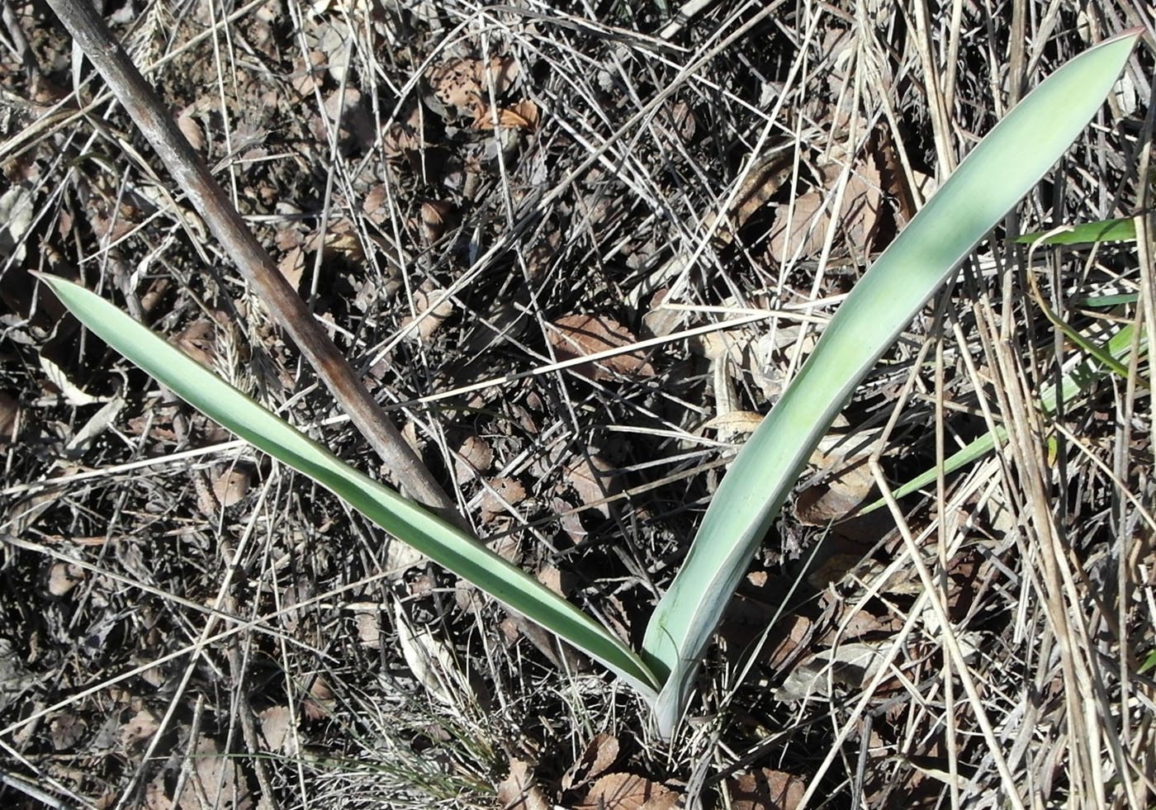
1. How far is the brown fallen leaf at [820, 217] from me, looking through this camera? Use a full sentence.
The distance from the camera to the brown fallen leaf at [820, 217] is 414 mm.
2. I'm checking: the dry oak leaf at [597, 342] further than 700 mm from the camera?
No.
3. From this vantage point, how far off is pixel [601, 566]? Use a full sentence.
Seen from the camera, pixel [601, 566] lies at a depth of 419 mm.
4. How far would I have to move to get from the brown fallen leaf at [820, 217] to pixel [34, 157] in a straight line? Use a full sentence.
The brown fallen leaf at [820, 217] and pixel [34, 157] are 306 mm apart.
5. What distance separates pixel [267, 587] from the camera? Use a full sentence.
The camera's distance to pixel [267, 587] comes out to 443 mm.
6. What's the range from the camera to pixel [34, 157]? Use a full sentence.
Looking through the camera, pixel [34, 157] is about 477 mm away.
